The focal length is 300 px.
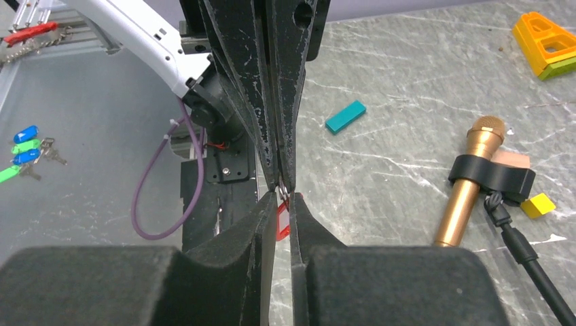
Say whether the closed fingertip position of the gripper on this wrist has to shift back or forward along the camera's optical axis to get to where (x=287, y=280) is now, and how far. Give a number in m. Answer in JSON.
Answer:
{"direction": "forward", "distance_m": 0.263}

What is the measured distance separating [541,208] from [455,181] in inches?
4.65

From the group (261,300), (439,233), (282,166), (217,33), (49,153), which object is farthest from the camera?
(49,153)

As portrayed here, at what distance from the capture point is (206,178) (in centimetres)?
47.7

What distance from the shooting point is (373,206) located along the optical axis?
0.451 m

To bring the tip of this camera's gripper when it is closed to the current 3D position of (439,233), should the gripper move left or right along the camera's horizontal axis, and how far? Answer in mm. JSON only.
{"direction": "right", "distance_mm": 210}

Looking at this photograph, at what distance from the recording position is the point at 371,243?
1.401 ft

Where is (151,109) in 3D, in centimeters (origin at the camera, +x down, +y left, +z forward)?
(-10.0, 27.1, 55.8)

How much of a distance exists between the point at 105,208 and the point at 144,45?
27.3cm

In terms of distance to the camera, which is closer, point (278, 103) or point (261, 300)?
point (261, 300)

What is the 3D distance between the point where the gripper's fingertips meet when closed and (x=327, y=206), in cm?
31.6

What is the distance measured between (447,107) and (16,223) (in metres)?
0.753

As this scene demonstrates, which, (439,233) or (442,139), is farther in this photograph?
(442,139)

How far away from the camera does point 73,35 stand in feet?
2.206

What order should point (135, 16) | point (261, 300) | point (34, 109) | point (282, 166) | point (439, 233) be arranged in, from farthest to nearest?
1. point (34, 109)
2. point (439, 233)
3. point (135, 16)
4. point (282, 166)
5. point (261, 300)

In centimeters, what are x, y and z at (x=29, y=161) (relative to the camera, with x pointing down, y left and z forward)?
(0.1, 47.2, 52.1)

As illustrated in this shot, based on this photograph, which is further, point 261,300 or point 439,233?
point 439,233

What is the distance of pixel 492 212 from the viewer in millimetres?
398

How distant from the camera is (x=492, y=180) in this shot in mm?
404

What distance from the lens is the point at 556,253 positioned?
406 millimetres

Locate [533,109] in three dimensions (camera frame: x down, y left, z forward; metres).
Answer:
(-0.091, -0.422, 0.512)

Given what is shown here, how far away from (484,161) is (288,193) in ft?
1.250

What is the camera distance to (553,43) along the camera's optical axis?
0.560m

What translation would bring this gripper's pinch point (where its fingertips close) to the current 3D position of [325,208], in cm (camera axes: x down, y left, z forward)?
(5.3, -5.5, 30.6)

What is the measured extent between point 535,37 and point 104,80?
2.776 ft

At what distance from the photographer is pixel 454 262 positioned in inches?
1.27

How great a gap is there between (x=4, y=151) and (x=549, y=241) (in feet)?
3.004
